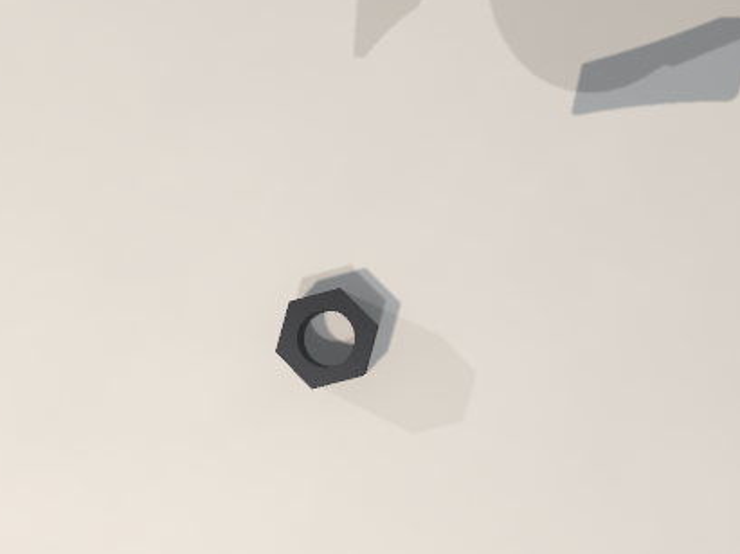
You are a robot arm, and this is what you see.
Depth estimate for the nut @ column 297, row 330, please. (in cm)
Answer:
31.2 centimetres.
Distance of pixel column 519, row 20 from the lens, in cm?
Answer:
33.9 centimetres.
Could you check if pixel column 551, row 187 is closer to the camera than 14 centimetres?
Answer:
No.
For this image, determine the depth of pixel column 357, row 463. (in cm)
Answer:
32.6 centimetres.
Let me know the depth of pixel column 382, row 67. (in cm)
Answer:
34.0 centimetres.
How far back from the lens is pixel column 126, row 72, in cm?
Answer:
34.7 centimetres.
